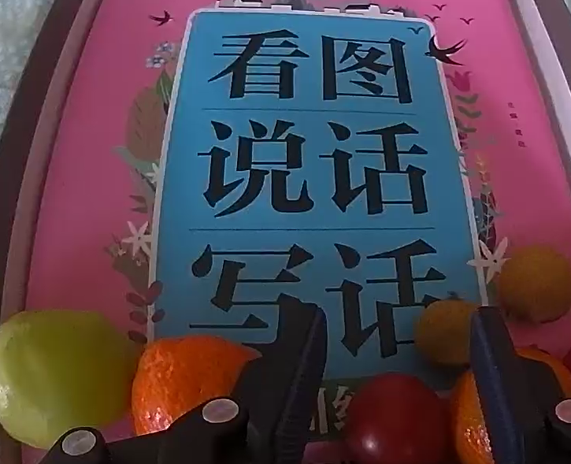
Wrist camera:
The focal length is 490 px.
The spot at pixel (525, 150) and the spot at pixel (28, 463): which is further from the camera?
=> The spot at pixel (525, 150)
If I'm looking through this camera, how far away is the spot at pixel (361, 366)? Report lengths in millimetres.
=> 149 millimetres
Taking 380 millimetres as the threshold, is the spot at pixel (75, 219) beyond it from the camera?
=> Nope
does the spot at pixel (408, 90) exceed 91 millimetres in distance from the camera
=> Yep
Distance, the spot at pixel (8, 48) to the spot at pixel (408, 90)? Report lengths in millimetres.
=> 187 millimetres
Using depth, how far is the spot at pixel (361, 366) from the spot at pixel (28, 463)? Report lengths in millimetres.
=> 117 millimetres
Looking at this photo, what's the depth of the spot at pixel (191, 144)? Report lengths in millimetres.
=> 177 millimetres
